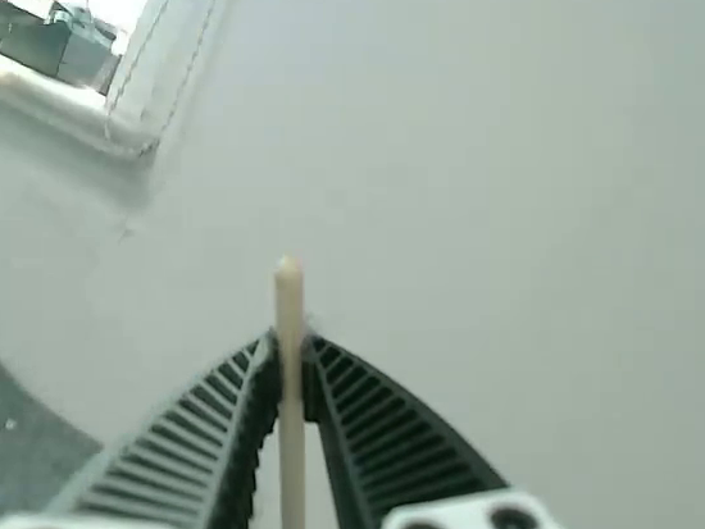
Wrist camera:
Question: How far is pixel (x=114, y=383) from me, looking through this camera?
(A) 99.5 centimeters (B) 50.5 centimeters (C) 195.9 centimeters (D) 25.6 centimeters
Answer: (B)

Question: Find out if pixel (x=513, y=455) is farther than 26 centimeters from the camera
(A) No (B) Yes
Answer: (B)

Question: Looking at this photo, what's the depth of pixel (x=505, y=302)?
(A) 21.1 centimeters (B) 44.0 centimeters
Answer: (B)

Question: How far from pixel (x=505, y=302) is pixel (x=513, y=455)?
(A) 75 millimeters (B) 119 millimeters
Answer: (B)

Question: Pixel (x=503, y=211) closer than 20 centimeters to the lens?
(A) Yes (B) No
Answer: (B)

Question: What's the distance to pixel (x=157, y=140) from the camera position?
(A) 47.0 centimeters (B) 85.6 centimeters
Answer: (A)

